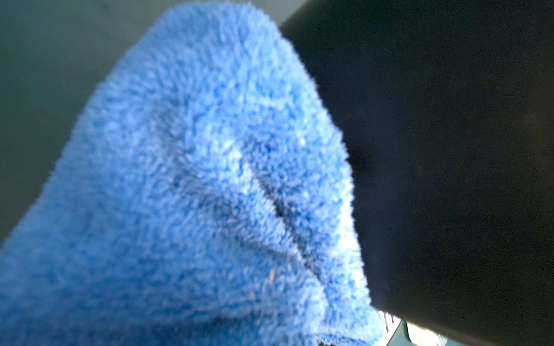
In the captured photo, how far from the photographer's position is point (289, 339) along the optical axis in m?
0.051

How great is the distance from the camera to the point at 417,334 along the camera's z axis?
8.29 inches

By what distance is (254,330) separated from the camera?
51mm

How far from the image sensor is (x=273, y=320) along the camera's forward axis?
5.2 cm

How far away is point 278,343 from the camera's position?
0.163ft
